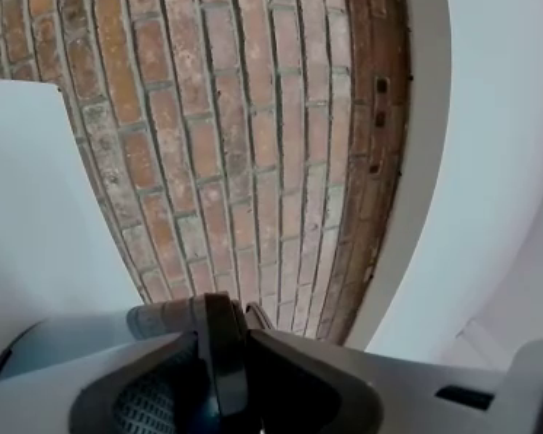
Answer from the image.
1. Is pixel (173, 264) less than 35 centimeters out from the lens?
Options: No | Yes
No
2. Would you say pixel (105, 109) or pixel (60, 121) is farther from the camera?
Options: pixel (60, 121) | pixel (105, 109)
pixel (105, 109)
3. Compute the norm of the vector from pixel (210, 82) to pixel (320, 353).
Options: 39.4 centimeters | 19.4 centimeters | 80.1 centimeters
39.4 centimeters
